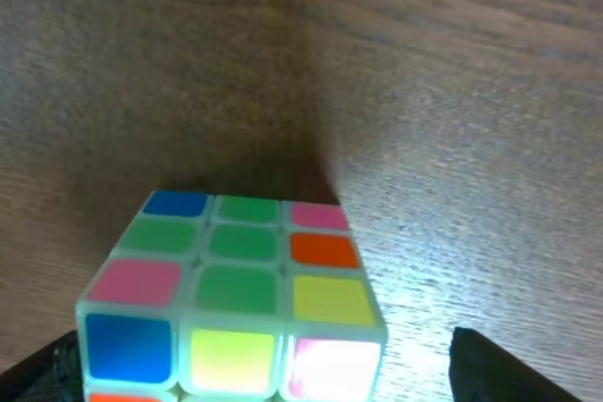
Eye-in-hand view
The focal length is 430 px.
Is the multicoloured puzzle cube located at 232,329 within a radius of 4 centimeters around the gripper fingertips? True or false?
True.
